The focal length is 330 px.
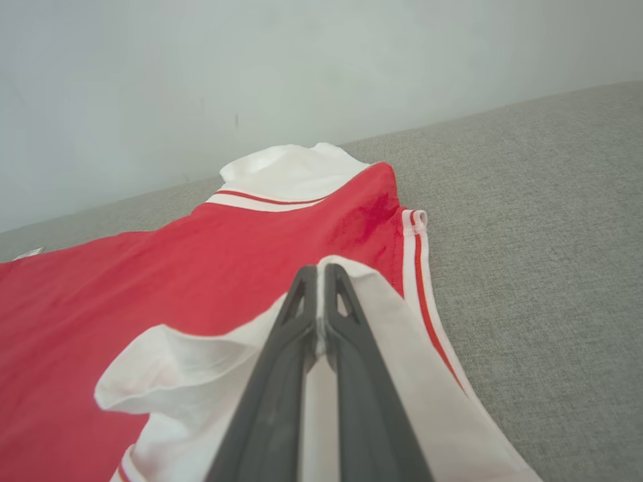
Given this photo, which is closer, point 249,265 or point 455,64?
point 249,265

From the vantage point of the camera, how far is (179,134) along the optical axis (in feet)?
1.588

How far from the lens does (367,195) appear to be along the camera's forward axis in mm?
212

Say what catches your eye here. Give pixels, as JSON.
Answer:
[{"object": "white cloth", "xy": [323, 272]}]

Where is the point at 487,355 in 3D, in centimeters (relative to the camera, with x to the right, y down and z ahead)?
(7.6, 5.2, 14.4)

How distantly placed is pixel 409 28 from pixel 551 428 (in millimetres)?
420

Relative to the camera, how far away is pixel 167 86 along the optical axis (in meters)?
0.443

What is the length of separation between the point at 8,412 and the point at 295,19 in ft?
1.448

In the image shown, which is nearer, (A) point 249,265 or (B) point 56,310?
(A) point 249,265

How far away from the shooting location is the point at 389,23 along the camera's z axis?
38.9 centimetres

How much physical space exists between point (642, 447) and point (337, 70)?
17.32 inches

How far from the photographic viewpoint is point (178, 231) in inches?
10.51

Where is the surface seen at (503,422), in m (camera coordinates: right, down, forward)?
(0.074, 0.074, 0.124)

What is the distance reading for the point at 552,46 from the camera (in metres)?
0.392

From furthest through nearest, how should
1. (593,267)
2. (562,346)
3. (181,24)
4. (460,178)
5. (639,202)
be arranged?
1. (181,24)
2. (460,178)
3. (639,202)
4. (593,267)
5. (562,346)

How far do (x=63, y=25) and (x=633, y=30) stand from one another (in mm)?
676

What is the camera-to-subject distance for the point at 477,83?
0.422 metres

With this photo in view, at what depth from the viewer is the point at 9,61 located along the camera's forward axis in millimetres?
426
